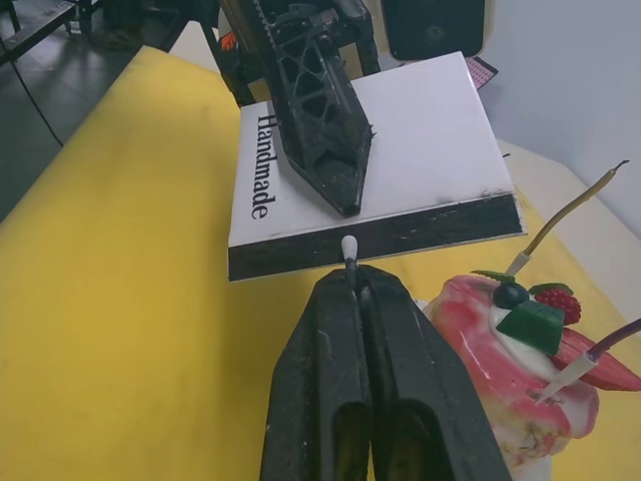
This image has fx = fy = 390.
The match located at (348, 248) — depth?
about 111 mm

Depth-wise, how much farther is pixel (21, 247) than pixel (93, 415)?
about 40 mm

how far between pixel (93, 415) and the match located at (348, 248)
about 119 mm

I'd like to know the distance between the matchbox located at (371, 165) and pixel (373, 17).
about 94 mm

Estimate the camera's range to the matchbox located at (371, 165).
about 123 mm

